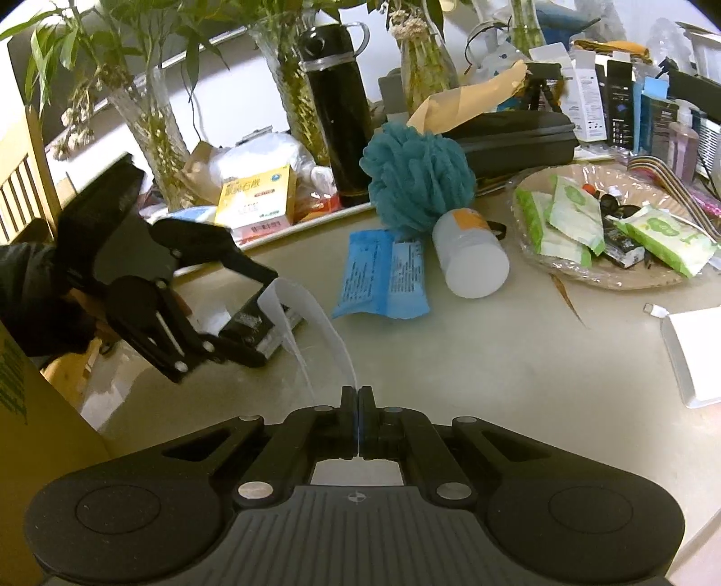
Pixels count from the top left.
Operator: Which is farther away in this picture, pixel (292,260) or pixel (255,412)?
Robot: pixel (292,260)
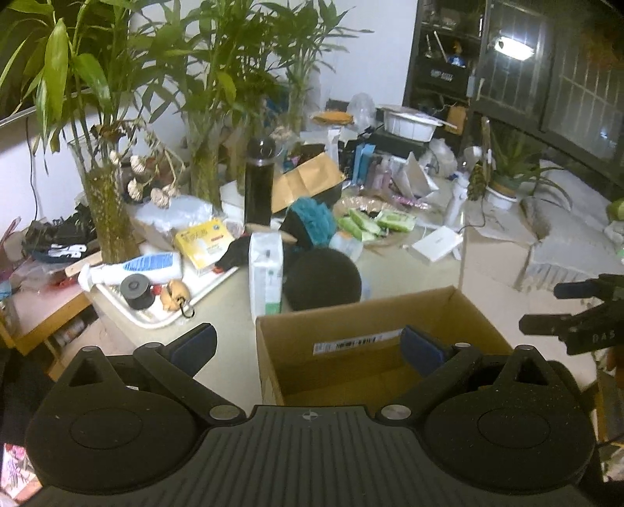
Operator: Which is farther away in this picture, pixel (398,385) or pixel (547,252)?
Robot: pixel (547,252)
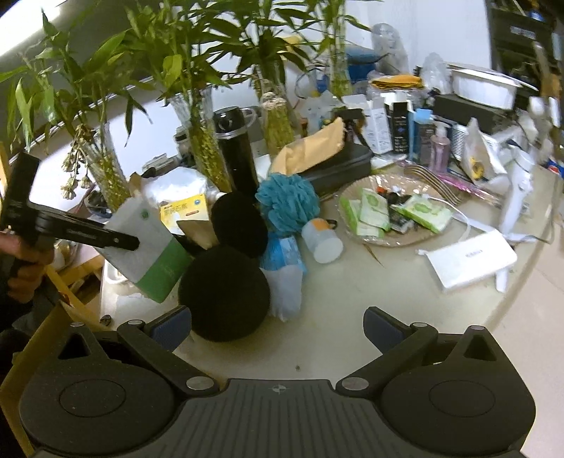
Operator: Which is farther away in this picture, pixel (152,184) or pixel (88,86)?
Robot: pixel (152,184)
